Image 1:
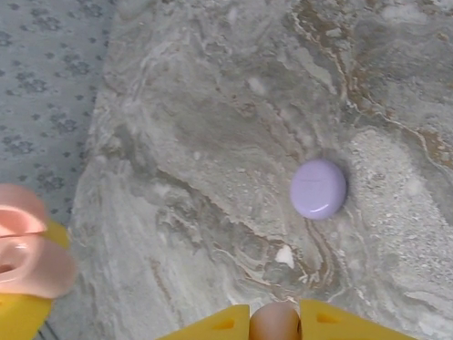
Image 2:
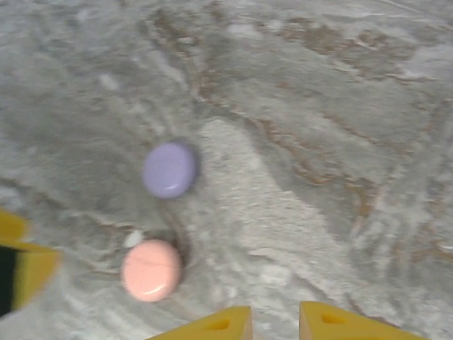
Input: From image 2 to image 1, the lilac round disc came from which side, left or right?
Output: left
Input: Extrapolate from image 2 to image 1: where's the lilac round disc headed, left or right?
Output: right
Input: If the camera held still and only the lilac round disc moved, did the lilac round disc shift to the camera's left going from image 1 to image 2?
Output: yes
